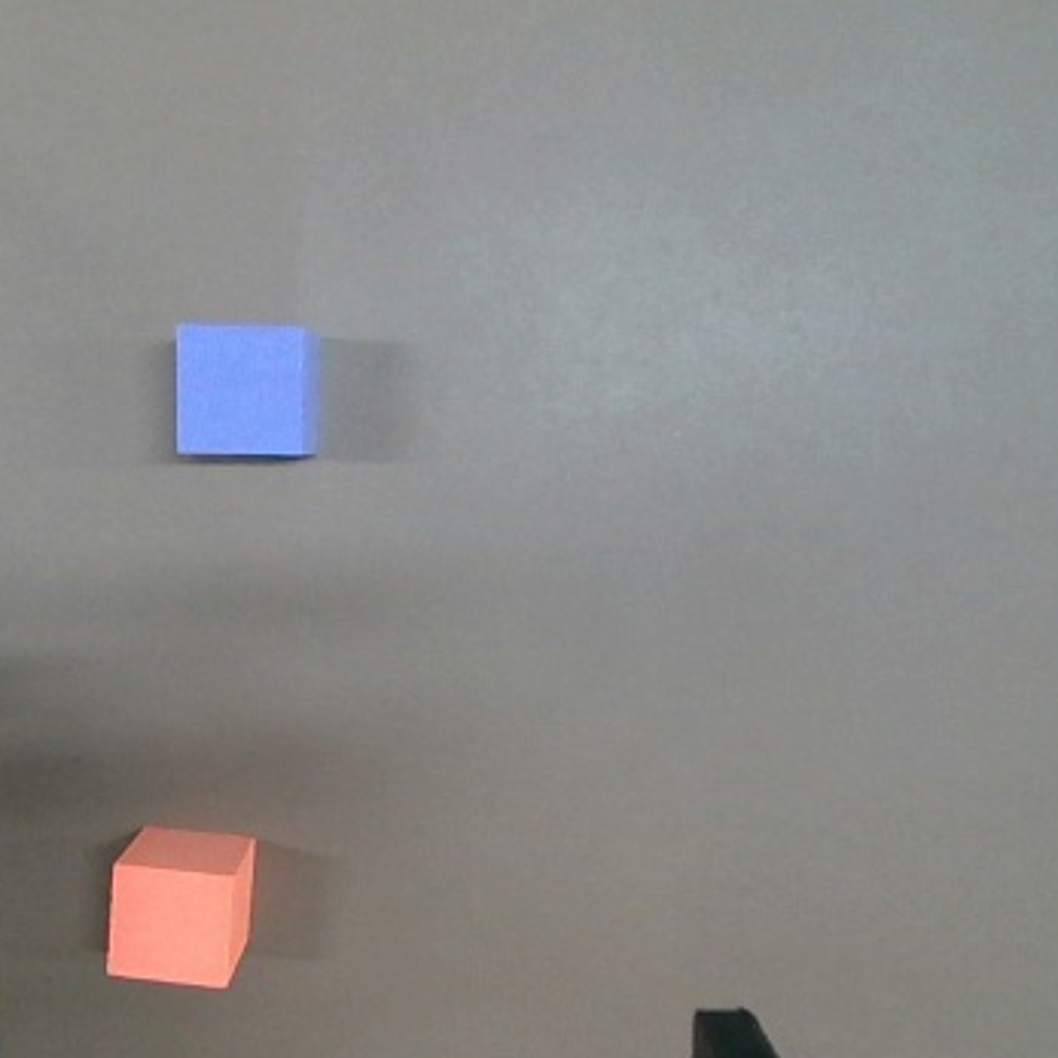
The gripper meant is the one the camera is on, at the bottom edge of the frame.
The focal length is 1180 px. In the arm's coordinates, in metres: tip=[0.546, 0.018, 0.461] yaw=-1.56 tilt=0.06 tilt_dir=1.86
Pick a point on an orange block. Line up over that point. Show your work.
Orange block: pixel (184, 888)
Spot straight below the gripper: (448, 601)
Gap right in the image ≈ -0.131 m
Gap up in the image ≈ -0.137 m
Image right, in the arm's axes = (cos(yaw), sin(yaw)) = (cos(-1.56), sin(-1.56)) = (0.011, -1.000)
Image up, in the arm's axes = (-sin(yaw), cos(yaw)) = (1.000, 0.011)
Move = gap right · image right + gap up · image up = -0.131 · (0.011, -1.000) + (-0.137) · (1.000, 0.011) = (-0.138, 0.129) m
Target = tip + move = (0.546, 0.018) + (-0.138, 0.129) = (0.408, 0.147) m
Length of the move = √((-0.138)² + 0.129²) = 0.189 m
Lined up before the move (within 0.02 m)? 0.189 ≥ 0.02, so no
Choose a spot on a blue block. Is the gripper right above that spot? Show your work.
Blue block: pixel (245, 379)
Spot straight below the gripper: (448, 601)
Gap right in the image ≈ -0.091 m
Gap up in the image ≈ 0.114 m
Image right, in the arm's axes = (cos(yaw), sin(yaw)) = (cos(-1.56), sin(-1.56)) = (0.011, -1.000)
Image up, in the arm's axes = (-sin(yaw), cos(yaw)) = (1.000, 0.011)
Move = gap right · image right + gap up · image up = -0.091 · (0.011, -1.000) + 0.114 · (1.000, 0.011) = (0.113, 0.092) m
Target = tip + move = (0.546, 0.018) + (0.113, 0.092) = (0.659, 0.110) m
Length of the move = √(0.113² + 0.092²) = 0.146 m
Lined up (within 0.02 m)? 0.146 ≥ 0.02, so no
